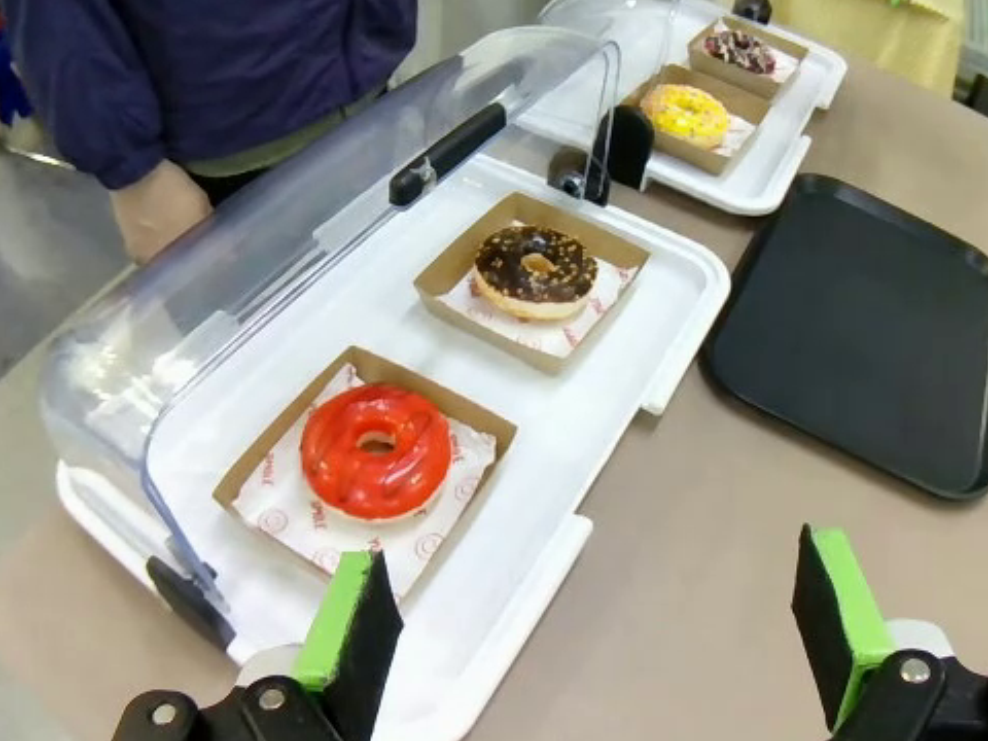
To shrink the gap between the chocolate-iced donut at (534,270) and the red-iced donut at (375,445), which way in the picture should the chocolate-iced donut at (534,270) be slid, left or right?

left

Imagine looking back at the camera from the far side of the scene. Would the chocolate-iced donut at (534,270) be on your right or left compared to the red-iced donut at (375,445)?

left

